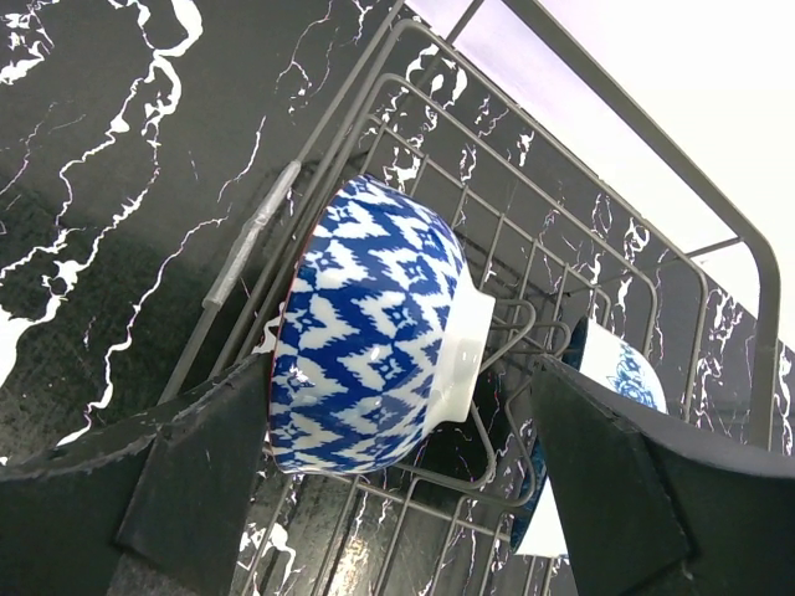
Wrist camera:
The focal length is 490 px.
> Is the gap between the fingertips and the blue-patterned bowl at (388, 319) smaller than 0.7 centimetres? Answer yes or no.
no
